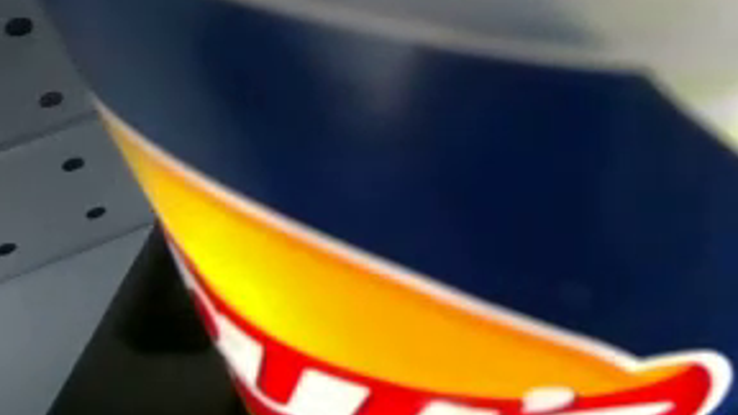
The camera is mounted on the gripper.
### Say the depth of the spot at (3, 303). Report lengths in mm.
It's roughly 234 millimeters from the lens.

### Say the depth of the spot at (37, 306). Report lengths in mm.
It's roughly 233 millimeters from the lens.

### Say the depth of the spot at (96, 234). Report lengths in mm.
It's roughly 247 millimeters from the lens.

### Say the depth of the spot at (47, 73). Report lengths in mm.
It's roughly 207 millimeters from the lens.

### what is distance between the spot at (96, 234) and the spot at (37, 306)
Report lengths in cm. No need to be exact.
It's about 3 centimeters.

